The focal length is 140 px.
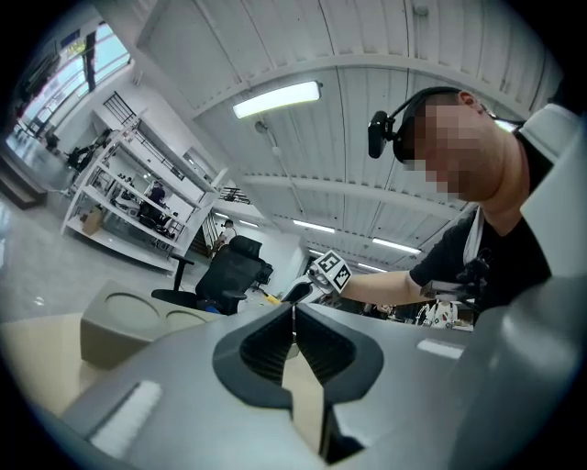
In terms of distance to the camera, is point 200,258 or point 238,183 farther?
point 200,258

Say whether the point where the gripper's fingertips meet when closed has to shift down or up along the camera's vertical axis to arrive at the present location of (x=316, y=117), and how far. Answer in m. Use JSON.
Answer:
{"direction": "up", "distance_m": 1.625}

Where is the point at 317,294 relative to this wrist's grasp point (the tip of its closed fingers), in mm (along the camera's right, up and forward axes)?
(51, -94, 213)

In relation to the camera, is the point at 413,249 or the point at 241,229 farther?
the point at 241,229

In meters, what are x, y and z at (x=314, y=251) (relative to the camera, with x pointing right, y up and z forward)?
(0.879, -0.709, 5.898)

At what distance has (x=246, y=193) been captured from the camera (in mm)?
3838

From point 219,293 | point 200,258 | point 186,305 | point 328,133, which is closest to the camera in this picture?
point 186,305

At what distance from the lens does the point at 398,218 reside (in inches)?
101.04

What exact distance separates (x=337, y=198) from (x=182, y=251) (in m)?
3.439

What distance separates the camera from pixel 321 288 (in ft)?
1.086

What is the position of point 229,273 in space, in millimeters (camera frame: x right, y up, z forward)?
(-565, -340, 1135)

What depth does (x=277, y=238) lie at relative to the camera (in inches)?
225.21

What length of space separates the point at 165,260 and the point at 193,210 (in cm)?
121.6

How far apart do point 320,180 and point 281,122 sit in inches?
50.77

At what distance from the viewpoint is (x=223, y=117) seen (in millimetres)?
1905

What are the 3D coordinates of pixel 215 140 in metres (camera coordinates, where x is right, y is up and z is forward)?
(-1.727, 2.087, 2.492)

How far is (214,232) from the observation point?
5969mm

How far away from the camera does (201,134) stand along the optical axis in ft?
7.145

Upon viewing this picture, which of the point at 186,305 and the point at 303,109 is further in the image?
the point at 303,109

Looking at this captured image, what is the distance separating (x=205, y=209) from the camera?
2601 mm

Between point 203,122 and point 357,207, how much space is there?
380.3cm

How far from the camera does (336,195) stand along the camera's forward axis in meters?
2.860

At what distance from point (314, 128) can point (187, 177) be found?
2.551 meters

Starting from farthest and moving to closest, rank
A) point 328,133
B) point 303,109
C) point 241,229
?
point 241,229 > point 328,133 > point 303,109

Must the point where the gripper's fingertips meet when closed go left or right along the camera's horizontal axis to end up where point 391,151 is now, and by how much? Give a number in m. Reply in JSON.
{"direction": "right", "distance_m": 1.315}

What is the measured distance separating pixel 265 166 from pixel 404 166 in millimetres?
2631

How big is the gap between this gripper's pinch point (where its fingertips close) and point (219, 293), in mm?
1222
